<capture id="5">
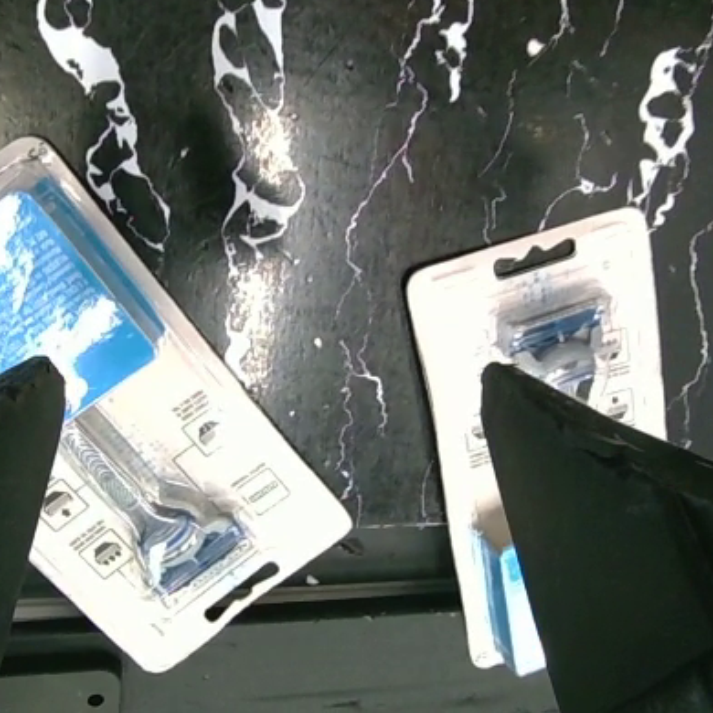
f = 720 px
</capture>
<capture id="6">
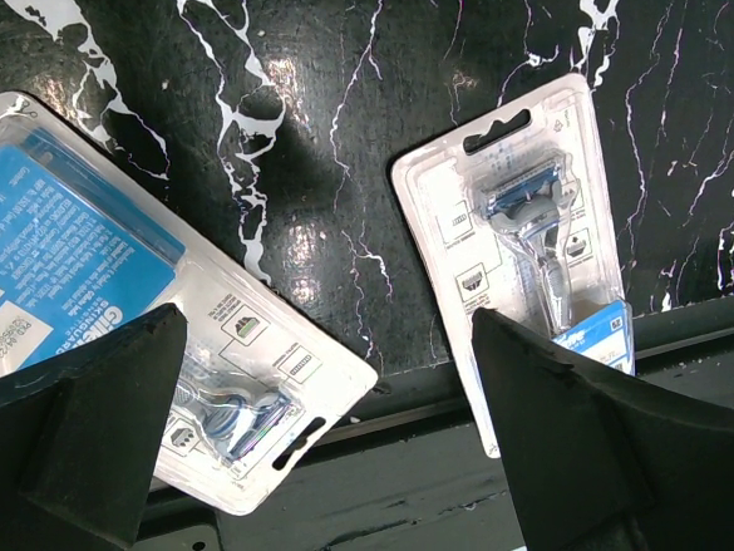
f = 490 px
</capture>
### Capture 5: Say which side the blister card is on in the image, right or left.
left

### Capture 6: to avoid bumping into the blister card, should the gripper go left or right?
left

